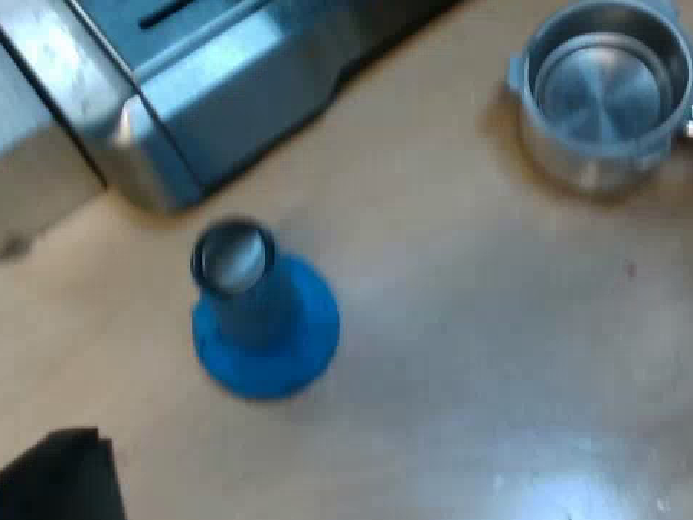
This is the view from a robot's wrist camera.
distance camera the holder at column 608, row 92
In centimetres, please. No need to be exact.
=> 31 centimetres.
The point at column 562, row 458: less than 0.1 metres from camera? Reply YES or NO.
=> NO.
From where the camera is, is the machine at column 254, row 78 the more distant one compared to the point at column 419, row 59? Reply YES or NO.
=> NO.
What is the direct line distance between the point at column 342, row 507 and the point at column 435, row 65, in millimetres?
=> 173 millimetres.
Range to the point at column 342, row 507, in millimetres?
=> 290 millimetres.
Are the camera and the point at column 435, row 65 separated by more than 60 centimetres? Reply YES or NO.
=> NO.
